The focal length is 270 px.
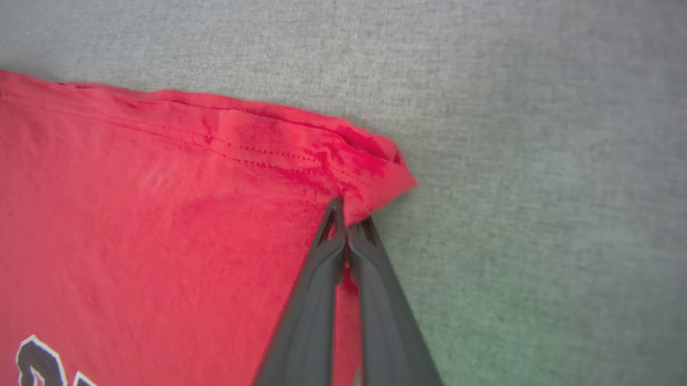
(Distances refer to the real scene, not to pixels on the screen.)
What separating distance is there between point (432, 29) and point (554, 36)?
0.144ft

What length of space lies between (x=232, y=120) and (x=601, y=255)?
15.0cm

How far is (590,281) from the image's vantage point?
88mm

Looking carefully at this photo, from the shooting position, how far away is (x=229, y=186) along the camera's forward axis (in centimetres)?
11.3

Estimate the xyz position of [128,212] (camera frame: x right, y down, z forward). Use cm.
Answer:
(-10.5, 1.1, 12.5)

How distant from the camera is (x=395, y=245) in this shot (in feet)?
0.33

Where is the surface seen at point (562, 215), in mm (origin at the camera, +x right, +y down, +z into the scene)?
(77, 9, 90)

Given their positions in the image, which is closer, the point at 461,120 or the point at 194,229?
the point at 461,120

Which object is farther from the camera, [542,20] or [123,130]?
[123,130]

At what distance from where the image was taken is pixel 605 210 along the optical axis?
8.7cm

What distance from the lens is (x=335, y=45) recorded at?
10.8 centimetres

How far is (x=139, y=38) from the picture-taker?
12.8 centimetres

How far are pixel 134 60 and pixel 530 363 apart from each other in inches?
8.63

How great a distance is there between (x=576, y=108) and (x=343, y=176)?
8.7cm

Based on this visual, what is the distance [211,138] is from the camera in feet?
0.38

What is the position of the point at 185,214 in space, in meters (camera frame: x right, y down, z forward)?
(-0.071, 0.011, 0.118)

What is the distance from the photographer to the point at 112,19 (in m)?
0.13

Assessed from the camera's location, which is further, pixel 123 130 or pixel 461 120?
pixel 123 130

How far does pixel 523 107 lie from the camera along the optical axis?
0.09 meters

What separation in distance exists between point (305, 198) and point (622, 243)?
0.12 m

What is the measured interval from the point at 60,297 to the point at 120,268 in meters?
0.04
